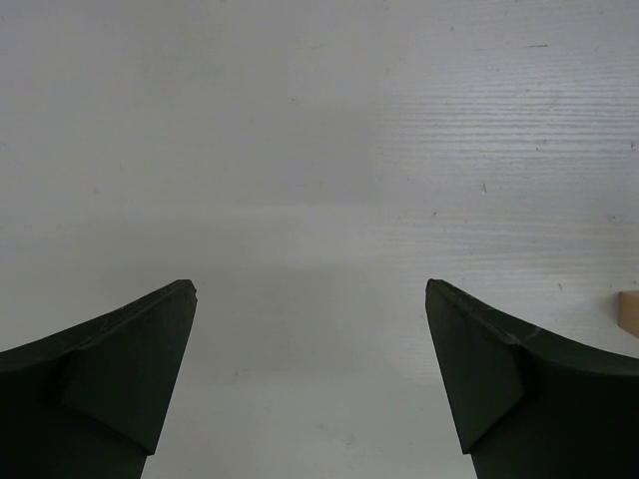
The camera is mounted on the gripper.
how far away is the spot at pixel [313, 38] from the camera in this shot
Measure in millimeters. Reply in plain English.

Along the camera's viewing axis, the spot at pixel [313, 38] is 240 mm out.

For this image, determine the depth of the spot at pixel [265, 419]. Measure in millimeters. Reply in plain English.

The estimated depth of the spot at pixel [265, 419] from the camera is 285 mm.

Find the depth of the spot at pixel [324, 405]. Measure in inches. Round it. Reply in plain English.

The spot at pixel [324, 405] appears at a camera distance of 11 in.

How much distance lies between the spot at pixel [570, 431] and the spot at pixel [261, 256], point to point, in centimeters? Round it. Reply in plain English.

The distance separating the spot at pixel [570, 431] and the spot at pixel [261, 256] is roughly 22 cm.

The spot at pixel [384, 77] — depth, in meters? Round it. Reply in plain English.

Measured from the camera, the spot at pixel [384, 77] is 0.24 m away.

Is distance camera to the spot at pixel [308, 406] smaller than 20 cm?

No

